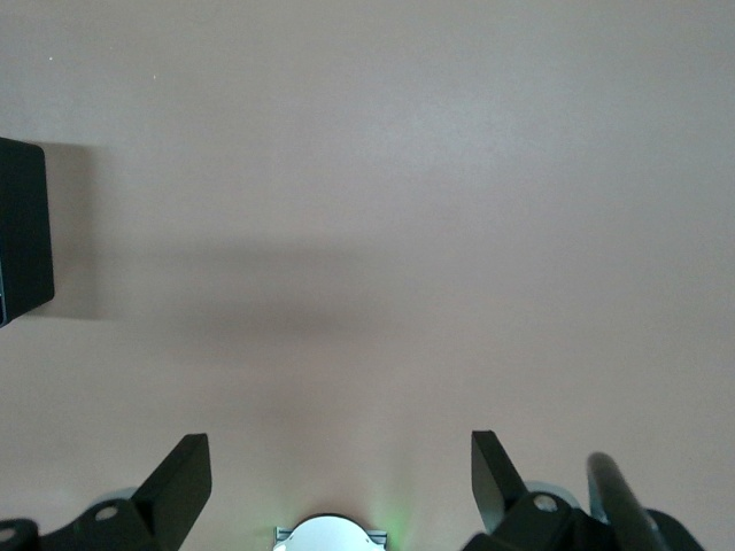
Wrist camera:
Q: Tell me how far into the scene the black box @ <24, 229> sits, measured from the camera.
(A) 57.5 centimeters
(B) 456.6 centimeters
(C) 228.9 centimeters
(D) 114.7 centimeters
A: (A)
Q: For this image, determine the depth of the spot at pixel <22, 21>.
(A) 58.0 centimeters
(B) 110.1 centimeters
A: (A)
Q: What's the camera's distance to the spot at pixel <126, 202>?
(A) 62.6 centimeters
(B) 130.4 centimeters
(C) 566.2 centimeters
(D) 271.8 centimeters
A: (A)
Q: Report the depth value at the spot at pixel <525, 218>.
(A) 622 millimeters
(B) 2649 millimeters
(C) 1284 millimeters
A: (A)
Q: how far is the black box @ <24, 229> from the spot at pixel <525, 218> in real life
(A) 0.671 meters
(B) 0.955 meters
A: (A)
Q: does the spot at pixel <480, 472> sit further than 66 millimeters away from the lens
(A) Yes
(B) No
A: (A)
